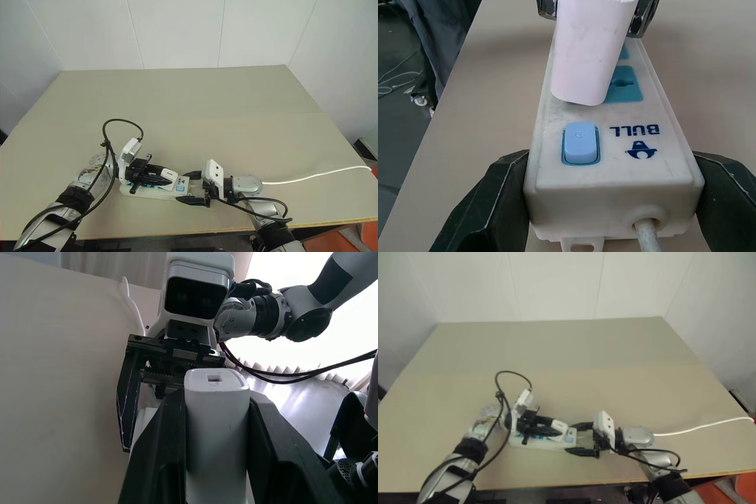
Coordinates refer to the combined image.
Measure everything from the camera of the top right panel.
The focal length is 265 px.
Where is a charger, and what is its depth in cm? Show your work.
Pixel: (591, 41)
Edge pixels: (554, 34), (624, 40)
Size in pixels = √((624 - 554)² + (40 - 34)²) = 70 px
Real size ≈ 2.4 cm
Depth = focal length · real size / size in pixels = 265 · 2.4 / 70 = 9.1 cm
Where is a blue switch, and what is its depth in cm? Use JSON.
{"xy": [579, 143], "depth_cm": 8.8}
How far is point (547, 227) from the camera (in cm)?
8.9
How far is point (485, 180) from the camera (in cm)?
7.2
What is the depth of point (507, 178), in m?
0.074
